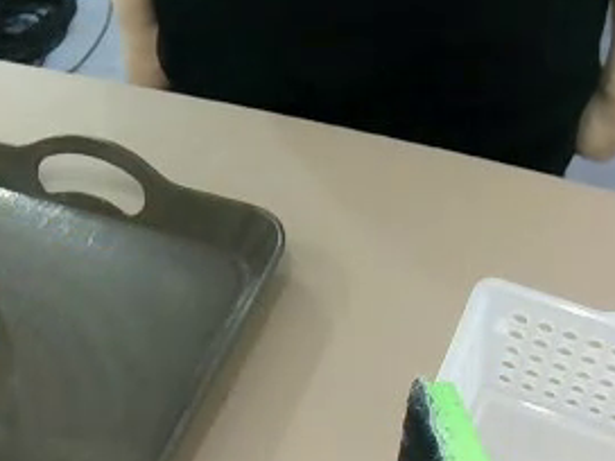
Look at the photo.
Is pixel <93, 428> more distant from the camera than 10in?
Yes
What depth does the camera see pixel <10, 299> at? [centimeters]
46.7cm
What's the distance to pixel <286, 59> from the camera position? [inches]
22.0in
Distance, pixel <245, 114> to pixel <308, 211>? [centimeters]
9.8cm
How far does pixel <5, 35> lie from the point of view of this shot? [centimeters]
213.3cm
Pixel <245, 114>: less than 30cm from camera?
No
